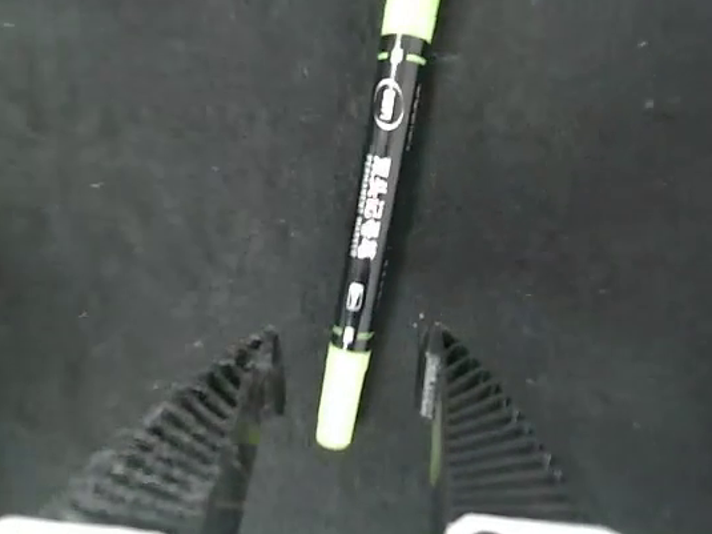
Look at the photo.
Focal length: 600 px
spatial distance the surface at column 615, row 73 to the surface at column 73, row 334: 0.156 m
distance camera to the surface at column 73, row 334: 0.164 m
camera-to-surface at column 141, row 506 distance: 0.084 m
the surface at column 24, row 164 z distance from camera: 0.155 m
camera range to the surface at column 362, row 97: 0.151 m
